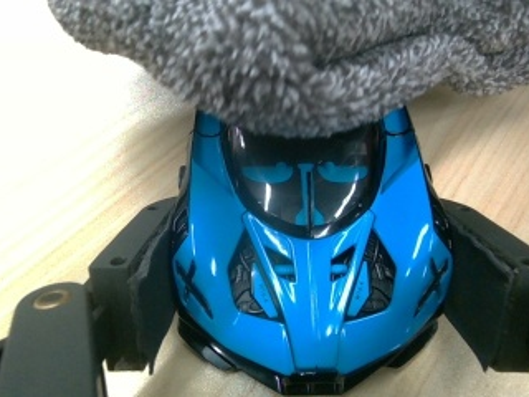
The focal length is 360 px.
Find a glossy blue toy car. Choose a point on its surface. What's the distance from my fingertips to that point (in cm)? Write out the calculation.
Where the fingertips would meet: at (300, 219), depth: about 11.2 cm
Glossy blue toy car: at (309, 245), depth: about 7.5 cm
Forward = object depth - fingertip depth = 7.5 - 11.2 = -3.7 cm
Right of the fingertips: about -0.2 cm
Down from the fingertips: about 0.3 cm
Distance = sqrt(forward^2 + right^2 + down^2) = sqrt((-3.7)^2 + (-0.2)^2 + 0.3^2) = 3.7 cm
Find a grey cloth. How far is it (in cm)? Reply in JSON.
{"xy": [298, 66], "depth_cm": 7.1}
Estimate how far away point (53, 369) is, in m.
0.042
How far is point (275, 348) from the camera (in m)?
0.070
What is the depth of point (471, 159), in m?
0.126
